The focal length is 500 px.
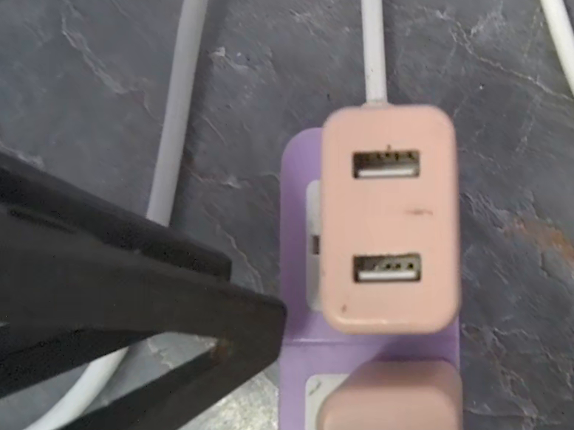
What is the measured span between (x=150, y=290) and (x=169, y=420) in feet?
0.098

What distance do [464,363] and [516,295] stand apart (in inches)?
1.06

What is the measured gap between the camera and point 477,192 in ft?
0.517

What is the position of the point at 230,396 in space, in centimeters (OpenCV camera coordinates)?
(-1.7, 5.6, 17.5)

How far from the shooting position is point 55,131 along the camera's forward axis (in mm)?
210

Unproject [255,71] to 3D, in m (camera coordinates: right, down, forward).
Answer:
(-0.008, -0.047, 0.189)

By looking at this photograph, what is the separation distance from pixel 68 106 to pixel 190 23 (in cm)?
5.3

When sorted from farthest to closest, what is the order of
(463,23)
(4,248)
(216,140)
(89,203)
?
(216,140)
(463,23)
(89,203)
(4,248)

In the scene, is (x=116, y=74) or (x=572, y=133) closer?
(x=572, y=133)

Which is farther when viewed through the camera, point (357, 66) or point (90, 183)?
point (90, 183)

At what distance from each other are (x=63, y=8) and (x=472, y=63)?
0.149 m

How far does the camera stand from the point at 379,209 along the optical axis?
0.091 metres

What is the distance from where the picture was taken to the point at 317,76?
18.2cm

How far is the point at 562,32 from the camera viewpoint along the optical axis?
0.488 ft

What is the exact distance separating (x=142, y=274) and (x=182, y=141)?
3.80 inches

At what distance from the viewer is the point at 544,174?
15.1cm

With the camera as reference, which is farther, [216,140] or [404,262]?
[216,140]

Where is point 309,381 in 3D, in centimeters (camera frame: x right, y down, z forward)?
(0.7, 4.2, 13.6)

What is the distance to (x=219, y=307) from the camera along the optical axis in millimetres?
112

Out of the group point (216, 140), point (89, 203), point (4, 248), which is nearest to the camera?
point (4, 248)

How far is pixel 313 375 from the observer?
0.136m

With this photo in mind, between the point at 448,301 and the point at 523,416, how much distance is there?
0.086 meters

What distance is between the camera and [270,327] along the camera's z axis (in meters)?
0.124
